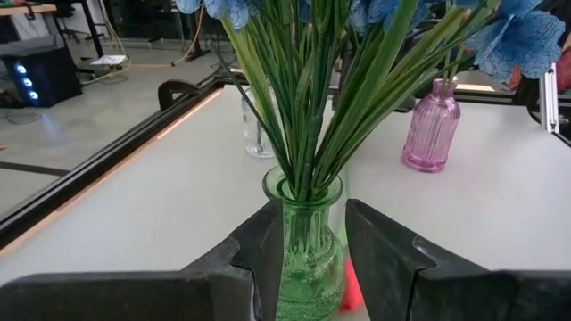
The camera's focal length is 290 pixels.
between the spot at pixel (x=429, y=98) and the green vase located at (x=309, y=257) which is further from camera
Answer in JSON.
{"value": "spot at pixel (x=429, y=98)"}

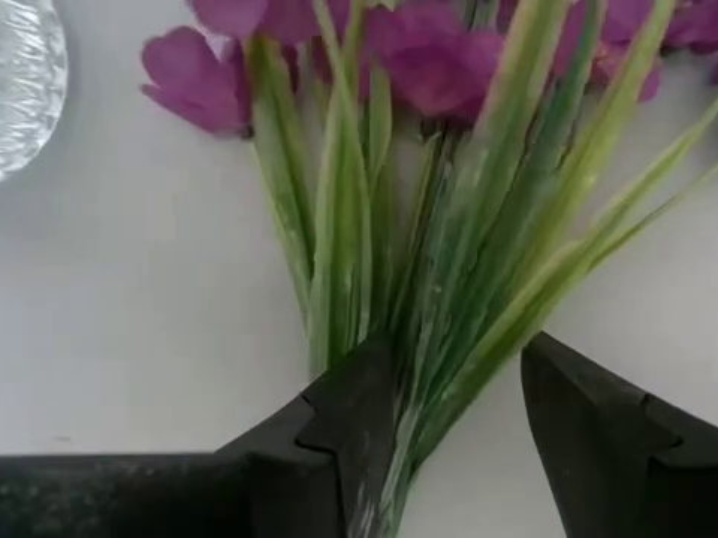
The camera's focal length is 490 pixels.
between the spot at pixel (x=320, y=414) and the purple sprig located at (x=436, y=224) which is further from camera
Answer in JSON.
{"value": "purple sprig located at (x=436, y=224)"}

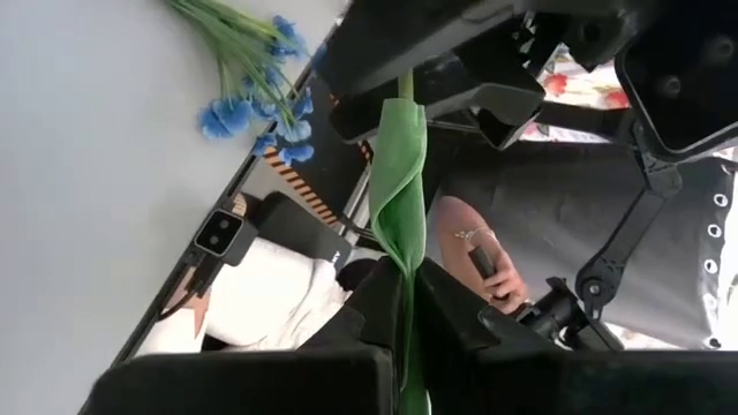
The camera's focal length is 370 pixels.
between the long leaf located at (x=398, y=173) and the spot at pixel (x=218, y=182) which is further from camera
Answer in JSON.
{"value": "spot at pixel (x=218, y=182)"}

